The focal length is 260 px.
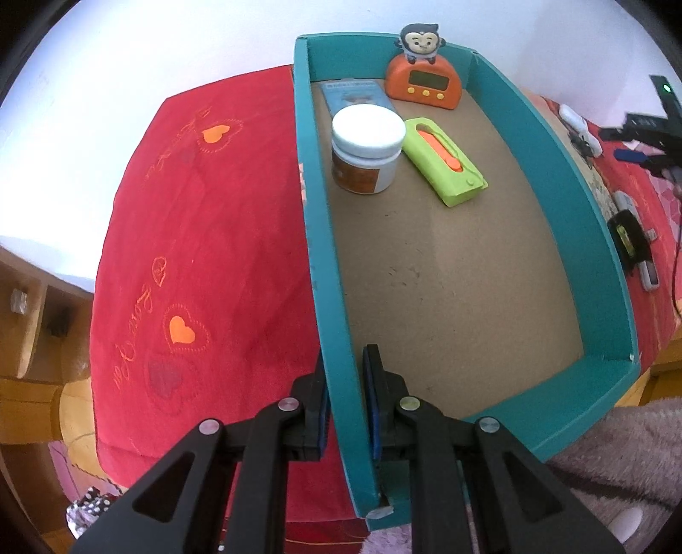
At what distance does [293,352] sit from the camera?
129mm

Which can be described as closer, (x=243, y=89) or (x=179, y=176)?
(x=179, y=176)

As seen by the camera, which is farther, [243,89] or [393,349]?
[243,89]

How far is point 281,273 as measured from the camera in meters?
0.140

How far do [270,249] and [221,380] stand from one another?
0.079 meters

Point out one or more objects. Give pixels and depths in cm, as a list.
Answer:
- white-lidded jar [367, 147]: 11.6 cm
- blue packet [353, 92]: 18.4 cm
- teal box [318, 213]: 9.3 cm

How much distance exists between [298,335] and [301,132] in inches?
3.98

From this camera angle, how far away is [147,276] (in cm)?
13.8

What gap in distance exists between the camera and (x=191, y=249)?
5.65 inches

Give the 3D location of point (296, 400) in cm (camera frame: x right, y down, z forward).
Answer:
(-1.6, 3.8, 7.9)

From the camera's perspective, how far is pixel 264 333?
131mm

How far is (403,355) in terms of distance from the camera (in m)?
0.129

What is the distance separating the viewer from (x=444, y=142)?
0.150 meters

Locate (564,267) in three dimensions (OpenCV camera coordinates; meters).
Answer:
(0.168, -0.014, 0.146)

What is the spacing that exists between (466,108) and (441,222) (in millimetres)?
151

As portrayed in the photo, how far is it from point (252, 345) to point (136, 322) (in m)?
0.089

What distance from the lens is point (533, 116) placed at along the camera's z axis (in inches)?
5.13
